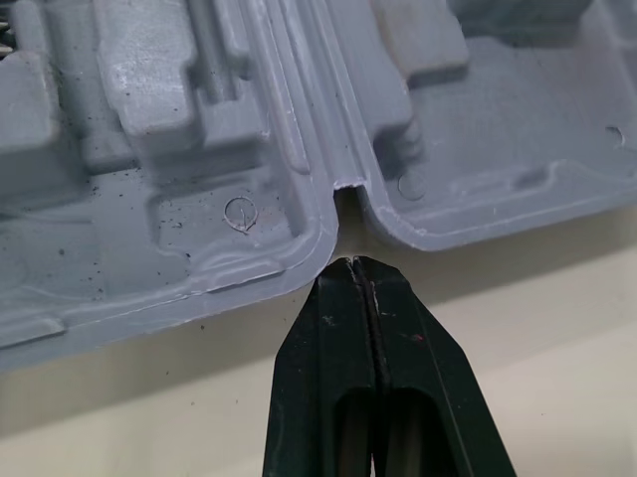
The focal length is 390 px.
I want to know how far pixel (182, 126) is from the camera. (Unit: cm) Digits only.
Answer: 9
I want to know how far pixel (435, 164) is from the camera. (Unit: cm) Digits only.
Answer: 11
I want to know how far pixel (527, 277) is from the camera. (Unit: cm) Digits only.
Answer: 12
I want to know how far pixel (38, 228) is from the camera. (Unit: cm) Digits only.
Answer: 9
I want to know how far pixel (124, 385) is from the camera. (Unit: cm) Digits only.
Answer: 10
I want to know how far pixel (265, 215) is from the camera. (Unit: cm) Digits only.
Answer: 10
